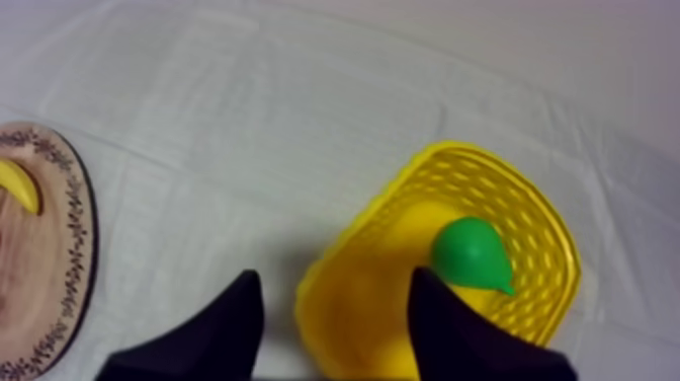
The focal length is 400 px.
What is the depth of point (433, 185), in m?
0.354
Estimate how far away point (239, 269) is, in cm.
34.3
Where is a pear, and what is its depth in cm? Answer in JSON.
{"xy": [472, 253], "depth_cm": 33.1}
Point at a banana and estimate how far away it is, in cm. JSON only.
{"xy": [19, 184], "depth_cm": 30.3}
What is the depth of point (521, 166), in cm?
40.8
